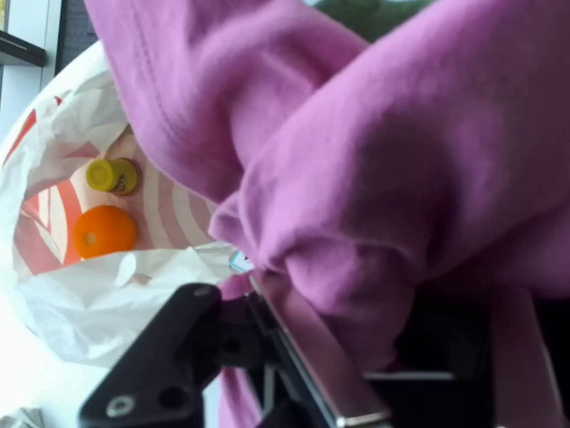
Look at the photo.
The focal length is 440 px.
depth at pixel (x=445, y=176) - 9.6 centimetres
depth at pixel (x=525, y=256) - 10.5 centimetres
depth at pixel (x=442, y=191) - 9.9 centimetres
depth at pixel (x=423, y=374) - 9.9 centimetres
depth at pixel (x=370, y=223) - 9.8 centimetres
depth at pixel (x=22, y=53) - 143.7 centimetres
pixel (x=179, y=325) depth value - 10.2 centimetres
